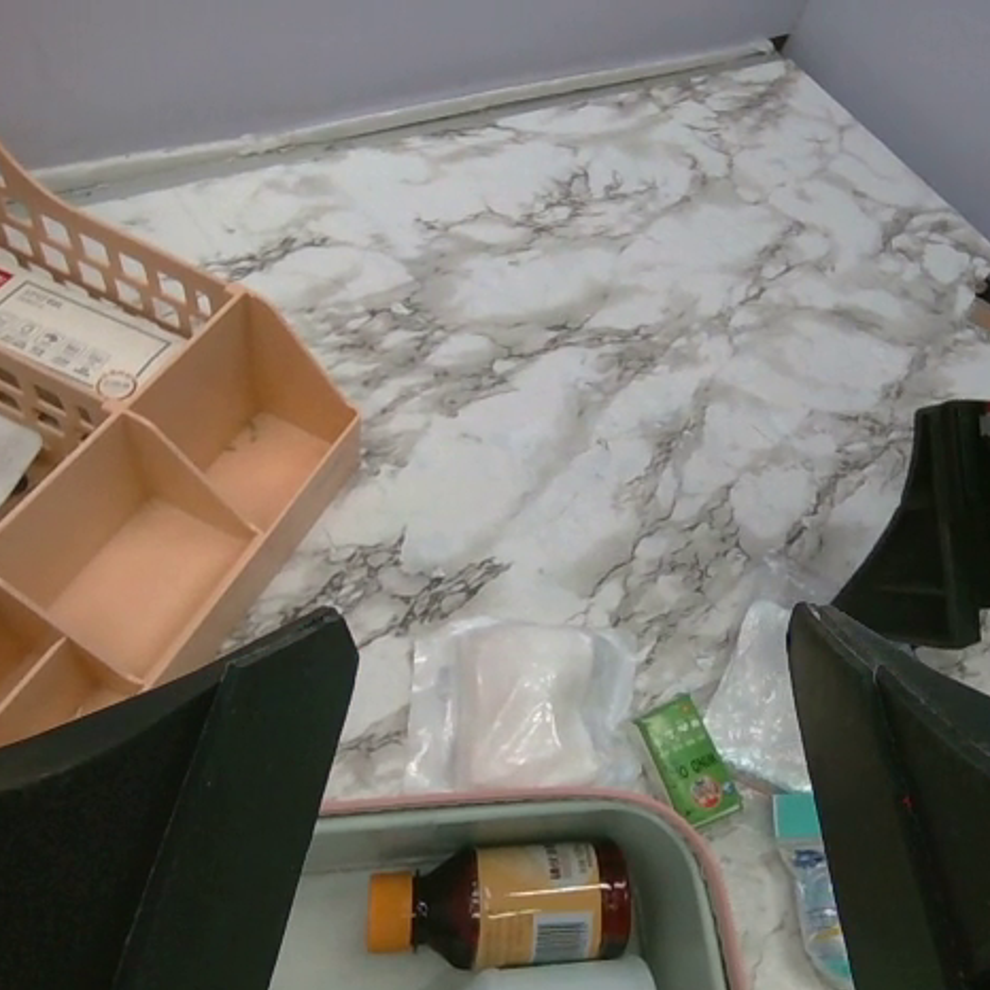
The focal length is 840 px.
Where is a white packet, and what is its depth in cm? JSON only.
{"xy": [519, 702], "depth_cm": 37.6}
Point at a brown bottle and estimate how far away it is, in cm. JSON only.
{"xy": [547, 901], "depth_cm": 31.3}
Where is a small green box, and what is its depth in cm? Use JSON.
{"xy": [702, 795], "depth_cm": 38.1}
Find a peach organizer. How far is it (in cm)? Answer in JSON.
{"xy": [173, 493], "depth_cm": 36.8}
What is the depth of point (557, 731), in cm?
37.8
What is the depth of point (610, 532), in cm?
46.8
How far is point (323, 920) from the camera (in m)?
0.333
